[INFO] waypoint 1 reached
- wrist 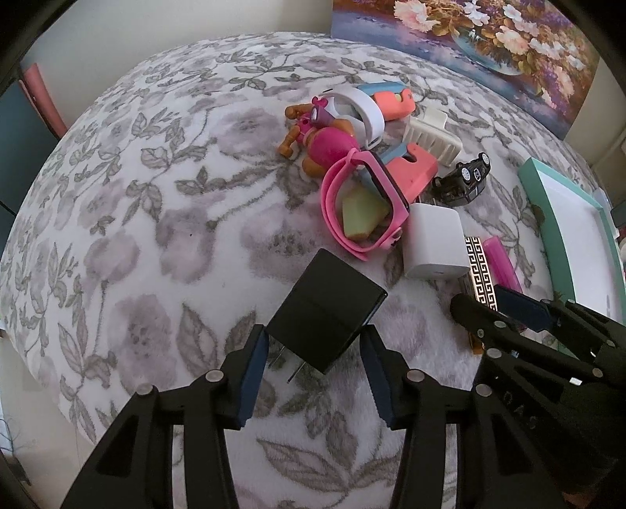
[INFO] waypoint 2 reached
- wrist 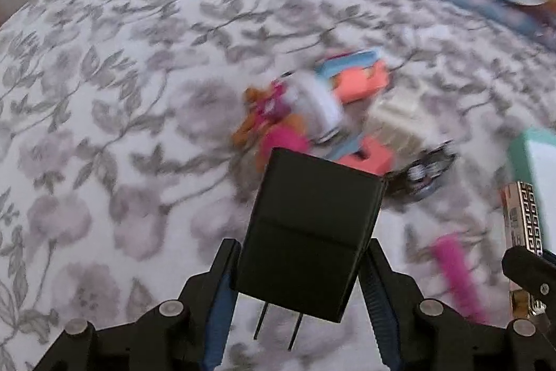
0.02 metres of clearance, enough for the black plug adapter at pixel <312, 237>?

No.

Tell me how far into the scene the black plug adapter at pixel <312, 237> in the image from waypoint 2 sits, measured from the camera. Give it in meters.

0.099 metres.

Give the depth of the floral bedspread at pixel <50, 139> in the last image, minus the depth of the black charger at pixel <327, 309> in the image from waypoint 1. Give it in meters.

0.137 metres.

